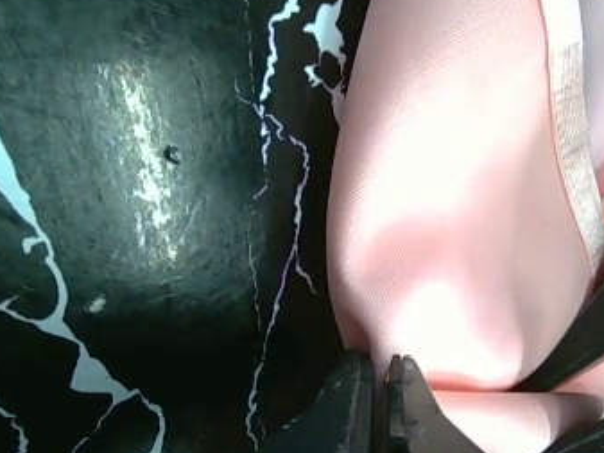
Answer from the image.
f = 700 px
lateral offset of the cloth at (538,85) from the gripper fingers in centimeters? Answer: right 3.8 cm
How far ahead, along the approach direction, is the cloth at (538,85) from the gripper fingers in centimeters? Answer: about 7.1 cm
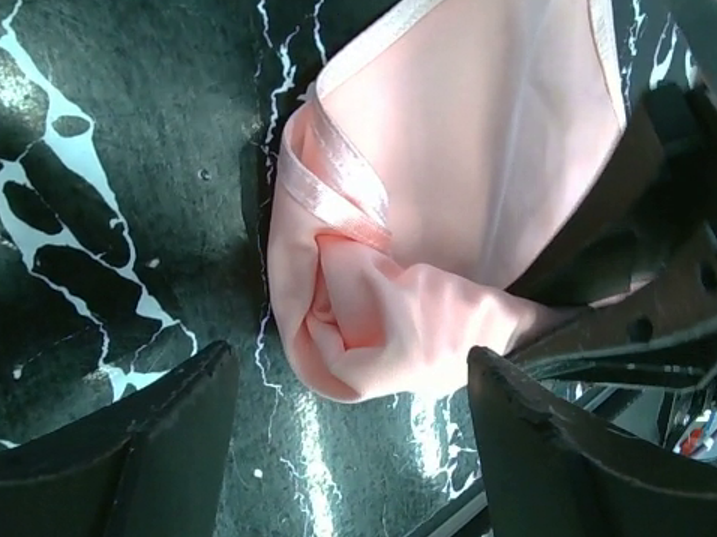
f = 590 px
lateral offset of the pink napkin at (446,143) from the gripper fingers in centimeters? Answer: right 3.0 cm
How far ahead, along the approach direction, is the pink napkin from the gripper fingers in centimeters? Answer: about 9.0 cm
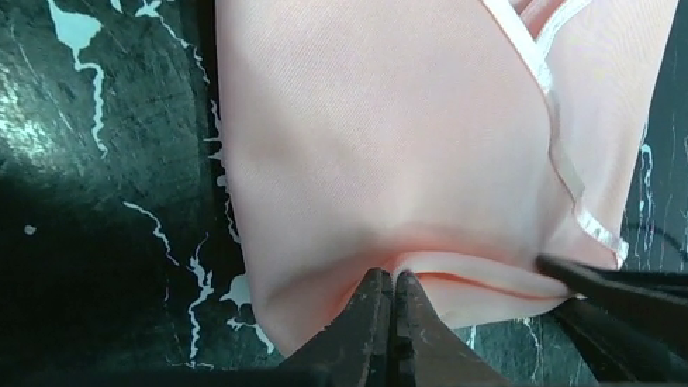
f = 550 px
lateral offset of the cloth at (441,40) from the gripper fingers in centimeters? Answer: right 1.3 cm
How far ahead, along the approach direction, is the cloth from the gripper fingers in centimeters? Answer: about 7.2 cm
